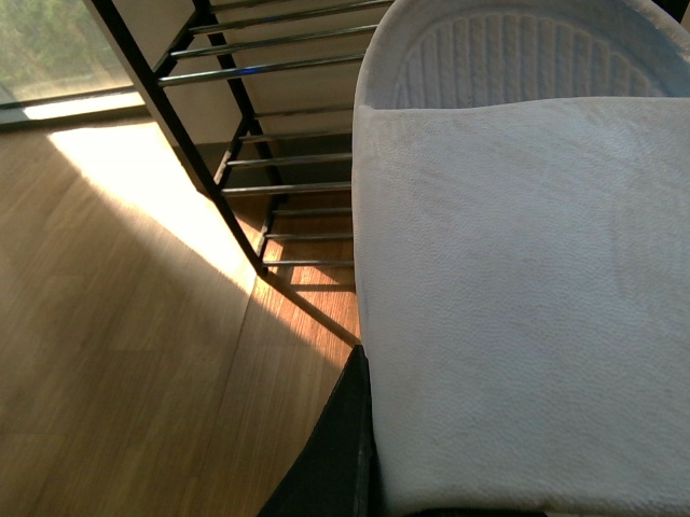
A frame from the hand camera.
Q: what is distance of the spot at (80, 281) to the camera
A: Seen from the camera, the spot at (80, 281) lies at a depth of 81.8 cm.
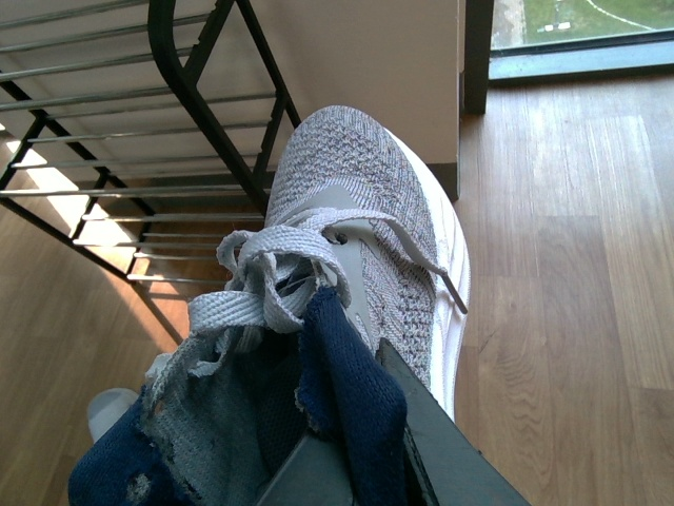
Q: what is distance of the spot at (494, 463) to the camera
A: Seen from the camera, the spot at (494, 463) lies at a depth of 61.6 cm.
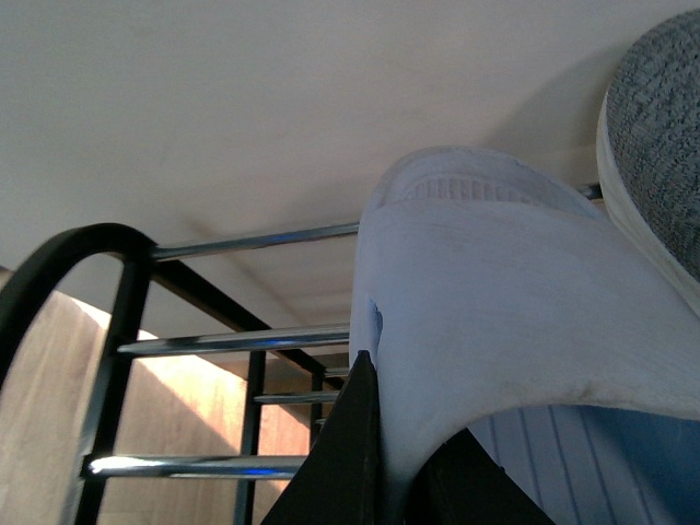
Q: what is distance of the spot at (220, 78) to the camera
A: Seen from the camera, the spot at (220, 78) lies at a depth of 19.0 cm.
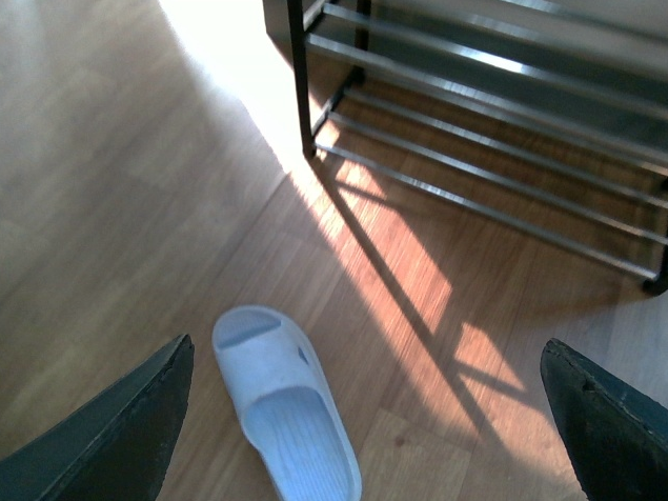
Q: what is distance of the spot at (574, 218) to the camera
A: Seen from the camera, the spot at (574, 218) lies at a depth of 59.0 cm.
